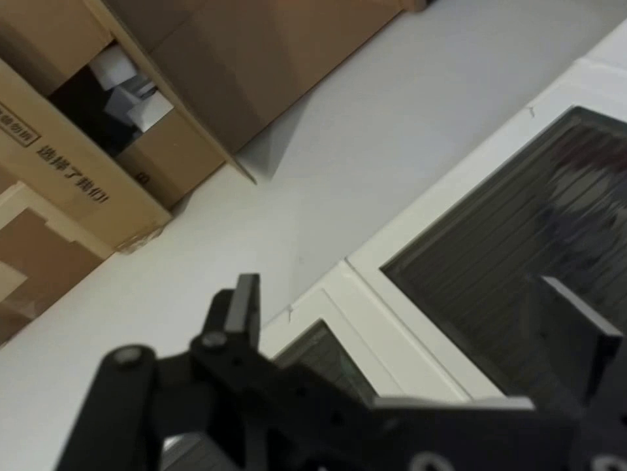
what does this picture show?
A tilted view past a black gripper, with brown cardboard boxes on a pale surface at the upper left and dark, ribbed panels in white frames at the lower right.

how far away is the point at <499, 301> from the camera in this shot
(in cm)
About 31.7 cm

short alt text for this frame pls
Gripper near cardboard boxes and dark panels

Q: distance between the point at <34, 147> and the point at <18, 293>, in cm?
About 35.0 cm

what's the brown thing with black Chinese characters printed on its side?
It's a cardboard box.

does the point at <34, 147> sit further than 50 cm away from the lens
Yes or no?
Yes

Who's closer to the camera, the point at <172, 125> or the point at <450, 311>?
The point at <450, 311>

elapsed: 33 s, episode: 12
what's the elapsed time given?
33 s

